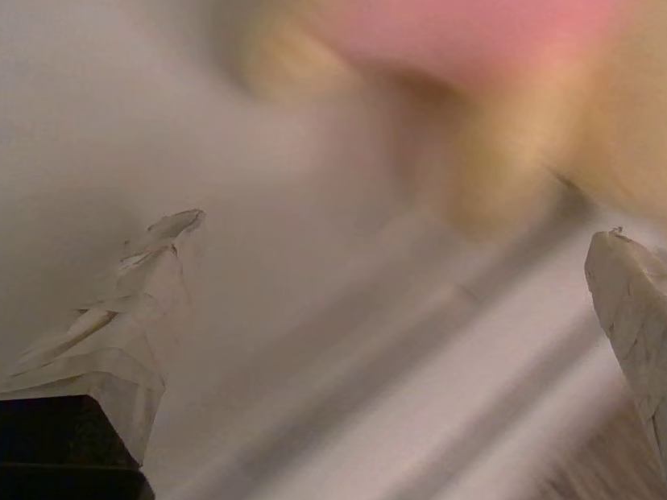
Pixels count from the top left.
<question>The spot at pixel (105, 159) or the spot at pixel (345, 164), which one's closer? Tell me briefly.</question>
<answer>Looks like the spot at pixel (105, 159).</answer>
<question>What's the depth to the spot at pixel (620, 448)? Tell me briefly.</question>
<answer>Close to 26.2 cm.</answer>
<question>Find the depth of the spot at pixel (2, 222). Tell me briefly.</question>
<answer>Estimated at 13.6 cm.</answer>
<question>Give me the depth of the spot at pixel (484, 119). Tell me briefly.</question>
<answer>Around 14.7 cm.</answer>
